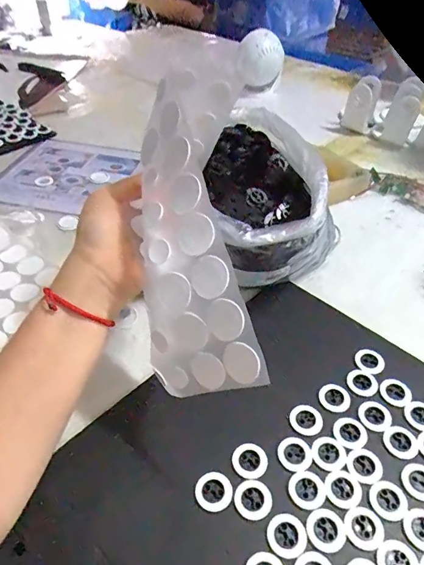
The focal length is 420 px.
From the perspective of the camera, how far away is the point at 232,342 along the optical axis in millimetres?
282

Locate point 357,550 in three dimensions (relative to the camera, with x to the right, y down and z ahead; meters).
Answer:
(0.106, 0.195, 0.302)

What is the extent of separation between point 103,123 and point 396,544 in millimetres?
825

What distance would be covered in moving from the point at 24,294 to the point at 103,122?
1.688 feet

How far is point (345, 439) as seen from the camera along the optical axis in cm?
36.2

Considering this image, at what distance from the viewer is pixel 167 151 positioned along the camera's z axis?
305 millimetres

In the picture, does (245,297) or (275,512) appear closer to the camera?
(275,512)

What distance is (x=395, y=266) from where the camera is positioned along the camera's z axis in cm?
54.7

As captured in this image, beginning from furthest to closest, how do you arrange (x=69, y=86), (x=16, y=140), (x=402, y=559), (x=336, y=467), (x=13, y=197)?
(x=69, y=86) > (x=16, y=140) > (x=13, y=197) > (x=336, y=467) > (x=402, y=559)

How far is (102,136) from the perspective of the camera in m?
0.859

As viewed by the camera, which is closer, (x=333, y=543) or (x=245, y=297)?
(x=333, y=543)

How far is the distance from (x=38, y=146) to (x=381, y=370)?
68.3 centimetres

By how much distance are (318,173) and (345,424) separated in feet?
0.789

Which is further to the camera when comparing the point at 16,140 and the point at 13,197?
the point at 16,140

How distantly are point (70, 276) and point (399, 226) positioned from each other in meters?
0.478

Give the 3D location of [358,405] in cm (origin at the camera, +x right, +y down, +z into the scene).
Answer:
(13.6, 11.4, 38.6)

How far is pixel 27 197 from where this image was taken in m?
0.658

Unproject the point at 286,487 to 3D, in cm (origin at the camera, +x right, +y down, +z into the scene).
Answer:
(5.9, 16.3, 33.2)

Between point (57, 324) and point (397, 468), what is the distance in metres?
0.301

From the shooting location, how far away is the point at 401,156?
777mm

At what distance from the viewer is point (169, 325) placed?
0.309 m

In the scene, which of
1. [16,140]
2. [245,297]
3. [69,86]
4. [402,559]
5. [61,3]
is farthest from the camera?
[61,3]

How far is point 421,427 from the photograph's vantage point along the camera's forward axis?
37.1 cm
